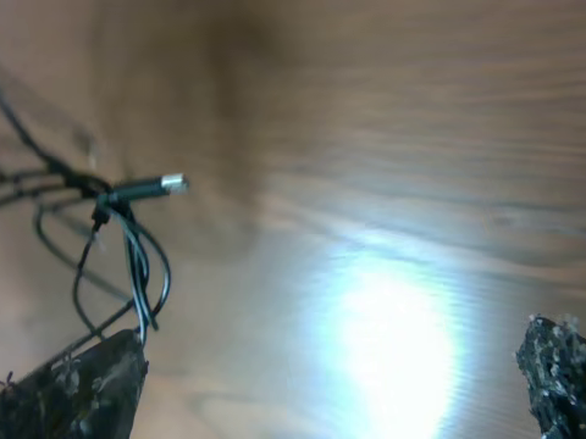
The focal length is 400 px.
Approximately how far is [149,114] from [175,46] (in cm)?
6.5

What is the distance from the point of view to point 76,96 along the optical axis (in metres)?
0.40

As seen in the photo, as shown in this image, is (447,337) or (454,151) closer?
(454,151)

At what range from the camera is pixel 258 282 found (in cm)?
35.3

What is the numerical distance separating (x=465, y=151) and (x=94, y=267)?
411 mm

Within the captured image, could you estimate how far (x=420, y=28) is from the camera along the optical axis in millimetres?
236

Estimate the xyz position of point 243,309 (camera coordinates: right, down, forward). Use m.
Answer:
(-0.045, 0.083, 0.370)

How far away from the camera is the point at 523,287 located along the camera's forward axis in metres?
0.25

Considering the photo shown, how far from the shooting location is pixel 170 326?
427 mm

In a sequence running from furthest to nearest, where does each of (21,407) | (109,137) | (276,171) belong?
(109,137) > (276,171) > (21,407)

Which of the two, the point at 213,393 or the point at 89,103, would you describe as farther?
the point at 213,393

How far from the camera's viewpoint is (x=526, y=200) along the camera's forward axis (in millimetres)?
232

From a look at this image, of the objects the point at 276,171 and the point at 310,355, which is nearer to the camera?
the point at 276,171

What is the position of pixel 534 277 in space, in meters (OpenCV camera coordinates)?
(0.154, 0.037, 0.241)

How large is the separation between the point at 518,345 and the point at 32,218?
1.741 feet

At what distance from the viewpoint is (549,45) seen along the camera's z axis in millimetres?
206

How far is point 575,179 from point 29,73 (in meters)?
0.50

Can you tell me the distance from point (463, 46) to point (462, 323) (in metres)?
0.18

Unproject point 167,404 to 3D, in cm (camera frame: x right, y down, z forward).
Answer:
(-14.4, 21.4, 46.9)

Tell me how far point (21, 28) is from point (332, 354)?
1.439ft

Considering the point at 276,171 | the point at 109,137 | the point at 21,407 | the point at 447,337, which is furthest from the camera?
the point at 109,137

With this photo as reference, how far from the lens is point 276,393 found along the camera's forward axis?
379mm

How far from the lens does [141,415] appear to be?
50.3cm
